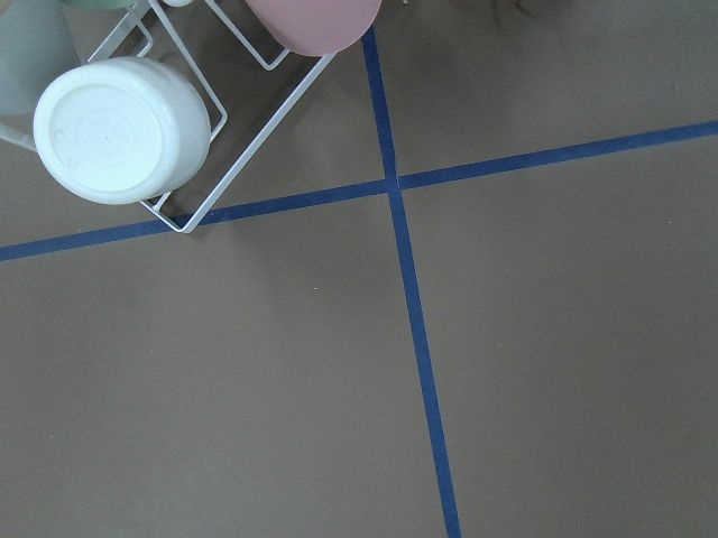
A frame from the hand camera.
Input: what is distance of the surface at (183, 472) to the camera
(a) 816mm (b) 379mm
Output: b
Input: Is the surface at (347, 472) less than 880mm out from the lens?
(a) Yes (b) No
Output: a
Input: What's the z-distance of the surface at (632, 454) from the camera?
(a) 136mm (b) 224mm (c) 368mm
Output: c
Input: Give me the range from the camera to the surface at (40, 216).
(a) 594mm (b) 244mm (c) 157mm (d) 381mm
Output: d
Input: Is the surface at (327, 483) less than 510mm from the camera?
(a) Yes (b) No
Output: a
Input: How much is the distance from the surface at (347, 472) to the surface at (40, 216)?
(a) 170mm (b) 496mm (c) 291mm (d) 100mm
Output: c
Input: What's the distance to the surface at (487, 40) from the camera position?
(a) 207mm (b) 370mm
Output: b
